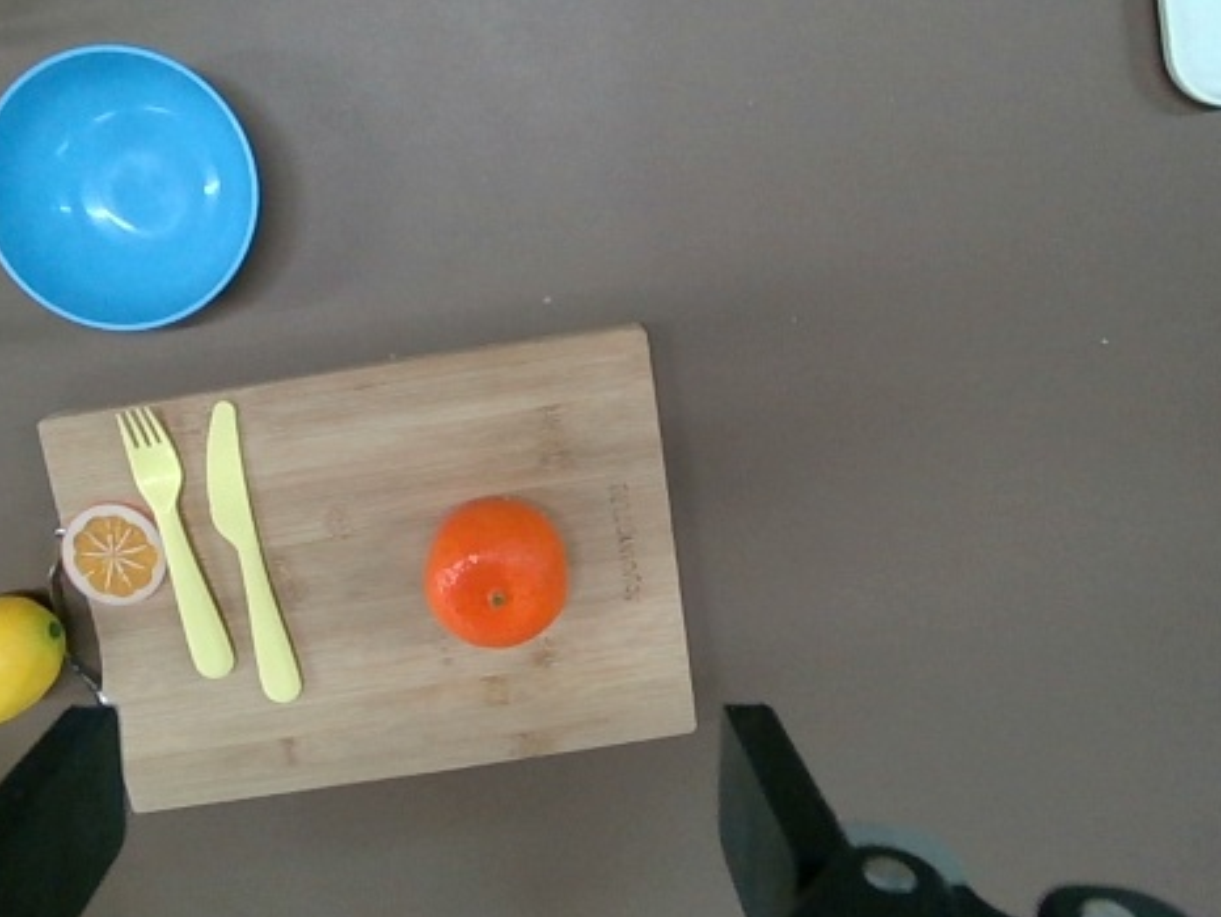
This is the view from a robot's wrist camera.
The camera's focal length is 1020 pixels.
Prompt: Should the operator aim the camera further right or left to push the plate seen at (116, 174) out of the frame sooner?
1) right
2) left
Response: 1

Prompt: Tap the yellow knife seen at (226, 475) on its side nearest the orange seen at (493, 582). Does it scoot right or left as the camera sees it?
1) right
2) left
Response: 2

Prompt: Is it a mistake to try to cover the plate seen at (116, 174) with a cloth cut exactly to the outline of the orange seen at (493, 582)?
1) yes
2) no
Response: 1

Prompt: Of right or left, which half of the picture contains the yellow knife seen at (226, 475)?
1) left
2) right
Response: 1

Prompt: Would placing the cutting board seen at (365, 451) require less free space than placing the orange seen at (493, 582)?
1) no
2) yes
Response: 1

